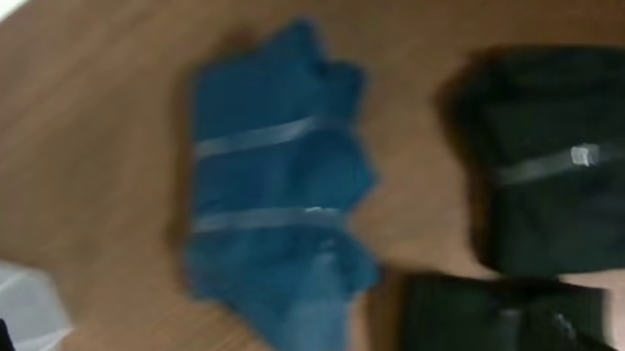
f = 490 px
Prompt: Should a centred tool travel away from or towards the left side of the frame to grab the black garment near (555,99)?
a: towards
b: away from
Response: b

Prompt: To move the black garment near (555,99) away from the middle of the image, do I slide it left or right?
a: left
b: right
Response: b

